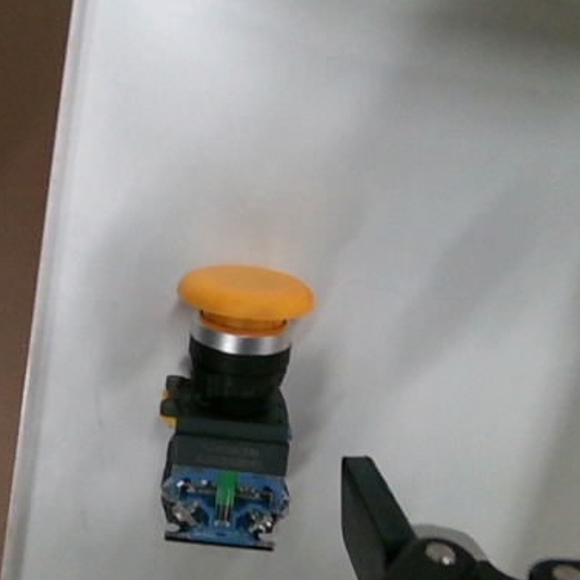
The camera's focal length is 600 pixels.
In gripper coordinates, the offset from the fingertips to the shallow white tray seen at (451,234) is 0.09m to the right, 0.06m up and 0.03m forward.
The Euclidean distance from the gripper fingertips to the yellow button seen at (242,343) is 0.04m.
